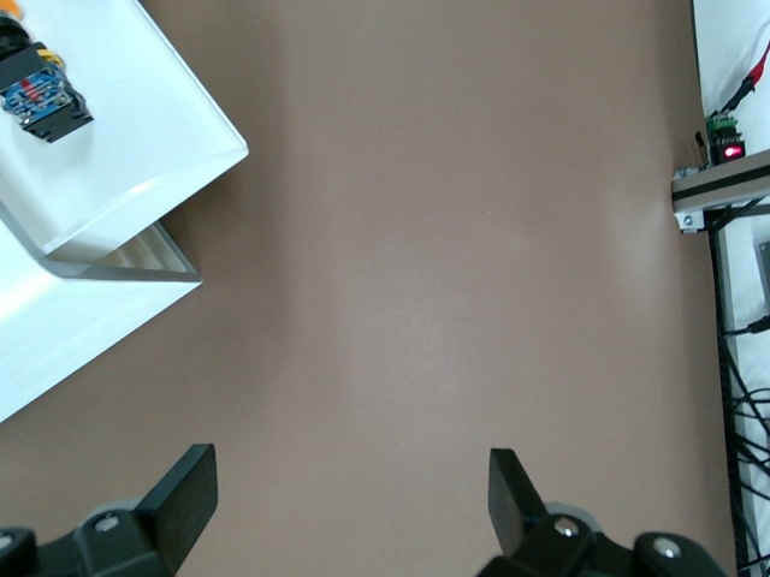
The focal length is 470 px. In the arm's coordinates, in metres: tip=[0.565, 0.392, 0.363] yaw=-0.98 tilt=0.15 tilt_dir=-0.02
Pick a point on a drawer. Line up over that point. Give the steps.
Drawer: pixel (134, 131)
Spot straight below the gripper: (348, 344)
Gap right in the image ≈ -0.148 m
Gap up in the image ≈ 0.173 m
Image right, in the arm's axes = (cos(yaw), sin(yaw)) = (cos(-0.98), sin(-0.98)) = (0.557, -0.830)
Image up, in the arm's axes = (-sin(yaw), cos(yaw)) = (0.830, 0.557)
Move = gap right * image right + gap up * image up = -0.148 * (0.557, -0.830) + 0.173 * (0.830, 0.557) = (0.061, 0.219) m
New position = tip + move = (0.565, 0.392) + (0.061, 0.219) = (0.626, 0.611) m
Distance to move = sqrt(0.061^2 + 0.219^2) = 0.227 m
Lined up to begin with (within 0.02 m)? 0.227 >= 0.02, so no
